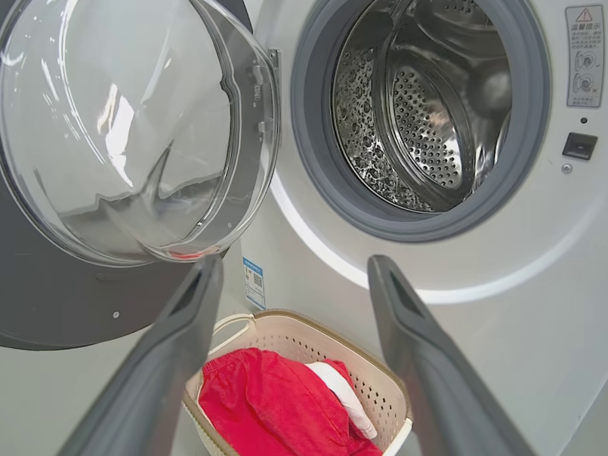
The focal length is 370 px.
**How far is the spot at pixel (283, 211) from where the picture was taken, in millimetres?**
approximately 604 millimetres

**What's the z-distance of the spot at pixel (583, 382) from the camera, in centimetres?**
approximately 36.9 centimetres

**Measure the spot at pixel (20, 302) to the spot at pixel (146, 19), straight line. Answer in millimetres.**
approximately 242 millimetres

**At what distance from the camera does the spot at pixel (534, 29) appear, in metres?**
approximately 0.326 metres

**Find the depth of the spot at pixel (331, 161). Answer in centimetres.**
approximately 56.6 centimetres

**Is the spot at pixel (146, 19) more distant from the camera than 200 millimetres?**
yes

